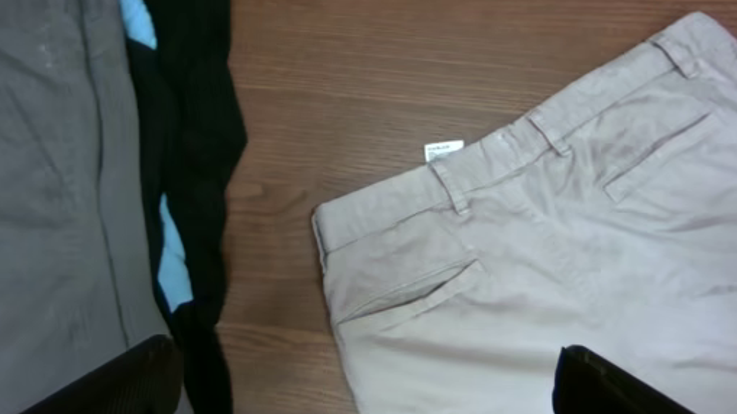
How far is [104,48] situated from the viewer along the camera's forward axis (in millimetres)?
386

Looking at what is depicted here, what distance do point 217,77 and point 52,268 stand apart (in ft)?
0.671

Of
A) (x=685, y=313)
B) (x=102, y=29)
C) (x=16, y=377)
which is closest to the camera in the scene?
(x=16, y=377)

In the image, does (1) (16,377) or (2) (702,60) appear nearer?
(1) (16,377)

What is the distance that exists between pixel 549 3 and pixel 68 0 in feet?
1.421

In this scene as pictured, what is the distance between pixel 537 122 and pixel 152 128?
0.341 meters

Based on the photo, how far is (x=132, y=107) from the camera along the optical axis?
375 mm

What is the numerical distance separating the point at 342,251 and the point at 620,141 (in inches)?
11.18

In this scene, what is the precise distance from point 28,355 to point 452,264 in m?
0.351

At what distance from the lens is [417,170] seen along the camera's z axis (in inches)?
17.06

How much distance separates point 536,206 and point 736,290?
20.6cm

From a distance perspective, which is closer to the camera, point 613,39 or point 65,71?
point 65,71

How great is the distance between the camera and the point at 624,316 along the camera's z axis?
43.1 centimetres

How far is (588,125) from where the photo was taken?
444mm

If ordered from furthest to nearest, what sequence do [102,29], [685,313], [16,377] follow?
[685,313]
[102,29]
[16,377]

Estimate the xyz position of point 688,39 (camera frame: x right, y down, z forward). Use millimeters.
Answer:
(311, -163, 447)

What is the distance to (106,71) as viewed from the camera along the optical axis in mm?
382

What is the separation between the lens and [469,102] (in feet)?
1.446

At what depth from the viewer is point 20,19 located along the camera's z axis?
0.389 m

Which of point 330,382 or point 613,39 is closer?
point 330,382

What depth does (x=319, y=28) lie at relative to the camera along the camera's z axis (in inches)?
17.32

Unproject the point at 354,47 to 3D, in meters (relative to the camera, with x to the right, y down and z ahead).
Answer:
(-0.014, -0.151, 0.440)

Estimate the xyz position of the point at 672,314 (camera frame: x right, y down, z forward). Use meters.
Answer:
(0.283, 0.100, 0.433)
